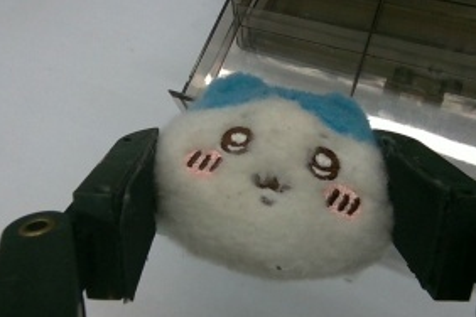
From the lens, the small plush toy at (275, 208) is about 6.9 cm away.
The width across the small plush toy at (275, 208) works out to 5.0 cm.
